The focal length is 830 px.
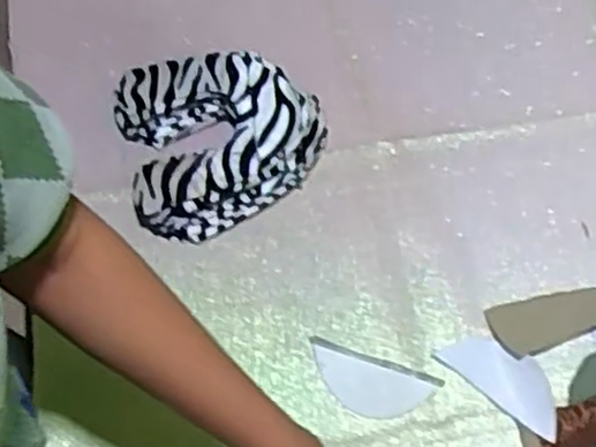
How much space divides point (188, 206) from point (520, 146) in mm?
321

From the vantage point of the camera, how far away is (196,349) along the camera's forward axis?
480 millimetres

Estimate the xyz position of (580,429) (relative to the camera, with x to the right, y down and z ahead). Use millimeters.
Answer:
(220, 160, 659)

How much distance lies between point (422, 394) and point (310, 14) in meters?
0.401

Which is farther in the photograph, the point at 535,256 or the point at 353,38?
the point at 353,38

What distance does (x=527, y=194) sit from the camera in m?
0.778

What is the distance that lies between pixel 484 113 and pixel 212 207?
284mm

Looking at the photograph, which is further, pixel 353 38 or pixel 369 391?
pixel 353 38

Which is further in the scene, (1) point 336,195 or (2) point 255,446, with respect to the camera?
(1) point 336,195

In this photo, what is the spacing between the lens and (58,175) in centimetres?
39.8

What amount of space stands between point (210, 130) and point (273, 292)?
0.579 feet

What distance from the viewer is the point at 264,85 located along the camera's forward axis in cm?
76.0

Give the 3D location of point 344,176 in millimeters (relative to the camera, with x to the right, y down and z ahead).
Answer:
(43, -43, 779)

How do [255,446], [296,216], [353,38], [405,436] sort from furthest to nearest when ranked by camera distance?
[353,38] → [296,216] → [405,436] → [255,446]

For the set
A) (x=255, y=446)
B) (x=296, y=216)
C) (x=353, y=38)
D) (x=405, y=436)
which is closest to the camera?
(x=255, y=446)

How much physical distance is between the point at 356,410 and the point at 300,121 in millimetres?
257

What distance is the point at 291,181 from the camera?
2.474 feet

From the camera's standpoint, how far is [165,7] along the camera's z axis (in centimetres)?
86.6

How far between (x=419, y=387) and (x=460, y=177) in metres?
0.206

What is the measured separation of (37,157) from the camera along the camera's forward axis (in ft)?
1.260

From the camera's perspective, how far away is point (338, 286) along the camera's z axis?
73.2 centimetres

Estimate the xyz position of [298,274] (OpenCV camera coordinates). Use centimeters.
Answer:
(0.0, 4.5, 73.5)

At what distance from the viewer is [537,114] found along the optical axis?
82.1 cm
